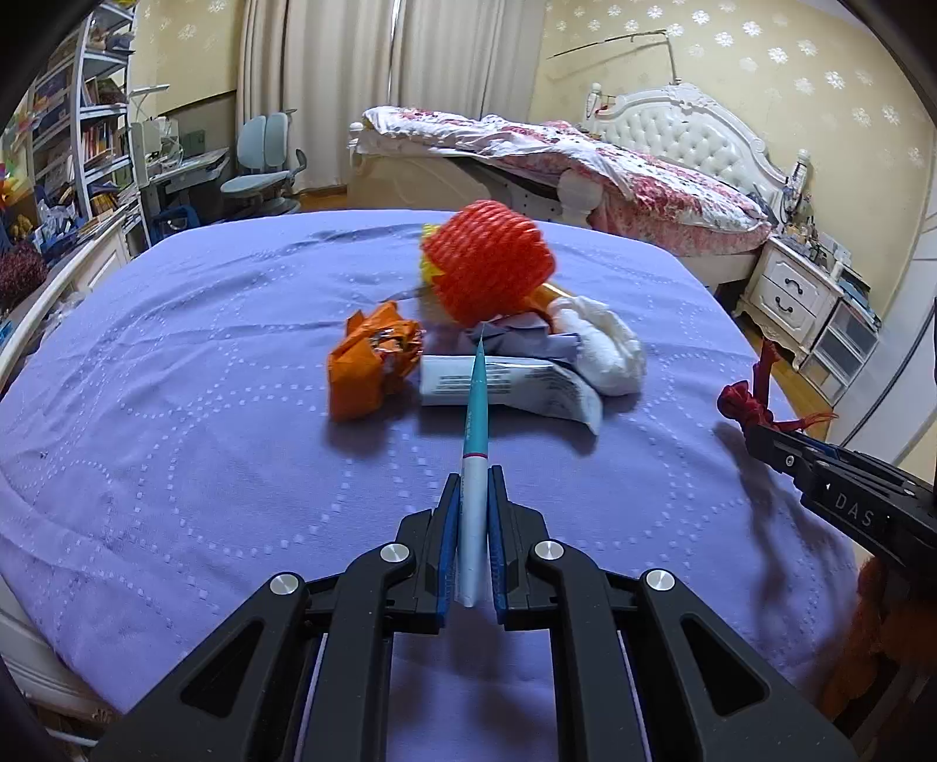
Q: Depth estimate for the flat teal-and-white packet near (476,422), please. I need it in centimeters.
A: 12
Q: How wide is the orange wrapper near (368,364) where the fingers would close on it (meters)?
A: 0.04
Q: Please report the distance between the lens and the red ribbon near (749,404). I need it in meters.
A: 0.16
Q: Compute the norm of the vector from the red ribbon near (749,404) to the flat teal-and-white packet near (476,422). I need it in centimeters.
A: 16
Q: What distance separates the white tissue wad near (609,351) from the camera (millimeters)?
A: 187
